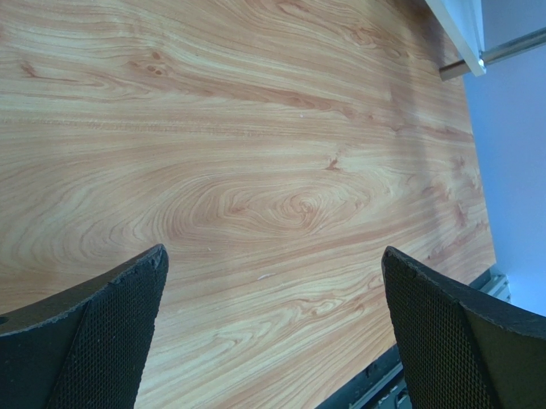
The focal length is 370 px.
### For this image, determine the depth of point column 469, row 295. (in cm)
Looks like 9.4 cm.

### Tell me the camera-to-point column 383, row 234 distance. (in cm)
It's roughly 42.1 cm from the lens.

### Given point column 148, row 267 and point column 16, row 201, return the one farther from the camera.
I'd go with point column 16, row 201.

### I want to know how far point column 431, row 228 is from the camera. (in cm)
That's 52.1 cm.

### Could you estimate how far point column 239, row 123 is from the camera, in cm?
I'd say 28.8 cm.

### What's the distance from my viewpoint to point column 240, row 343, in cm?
I'd estimate 25.9 cm.

